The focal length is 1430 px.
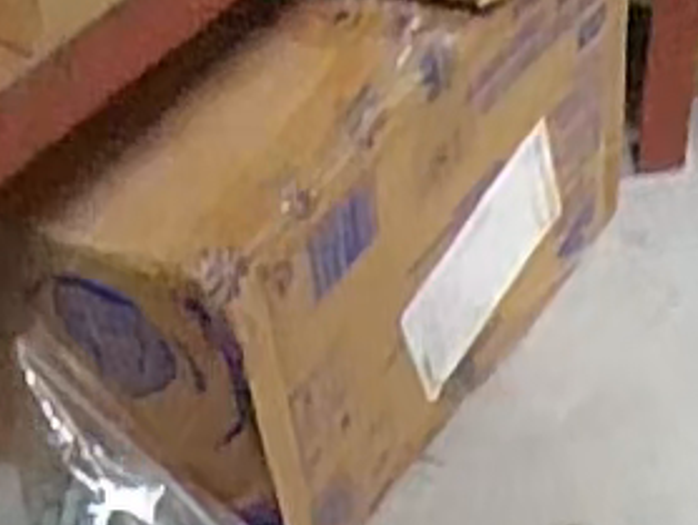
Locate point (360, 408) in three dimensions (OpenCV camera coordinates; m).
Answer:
(0.005, 0.065, 0.634)

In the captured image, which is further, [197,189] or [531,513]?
[531,513]

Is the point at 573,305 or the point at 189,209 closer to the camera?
the point at 189,209

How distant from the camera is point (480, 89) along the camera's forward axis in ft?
2.015

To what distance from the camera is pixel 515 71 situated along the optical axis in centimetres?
63.4

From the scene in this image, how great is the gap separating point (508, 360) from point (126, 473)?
248 millimetres

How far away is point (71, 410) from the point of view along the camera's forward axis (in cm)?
57.2

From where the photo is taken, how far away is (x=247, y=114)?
55.1 centimetres

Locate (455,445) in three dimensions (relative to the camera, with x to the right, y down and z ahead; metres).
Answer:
(0.054, 0.092, 0.715)

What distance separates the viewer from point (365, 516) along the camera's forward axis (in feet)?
2.243

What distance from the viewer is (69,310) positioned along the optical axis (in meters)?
0.567

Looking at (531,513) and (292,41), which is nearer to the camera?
(292,41)

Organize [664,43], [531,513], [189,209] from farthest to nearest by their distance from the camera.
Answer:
1. [664,43]
2. [531,513]
3. [189,209]

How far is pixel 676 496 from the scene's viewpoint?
68.2 centimetres

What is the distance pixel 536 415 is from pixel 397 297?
140mm

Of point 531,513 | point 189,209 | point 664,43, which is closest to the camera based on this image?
point 189,209

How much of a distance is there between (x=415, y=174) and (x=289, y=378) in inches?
3.94

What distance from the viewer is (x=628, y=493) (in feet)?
2.249

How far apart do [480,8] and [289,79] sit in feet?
0.277

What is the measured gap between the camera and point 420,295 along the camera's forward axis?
2.121 ft

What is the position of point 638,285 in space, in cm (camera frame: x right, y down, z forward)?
(15.9, 1.2, 78.0)

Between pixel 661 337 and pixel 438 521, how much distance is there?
165mm

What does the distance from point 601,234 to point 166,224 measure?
34.8cm
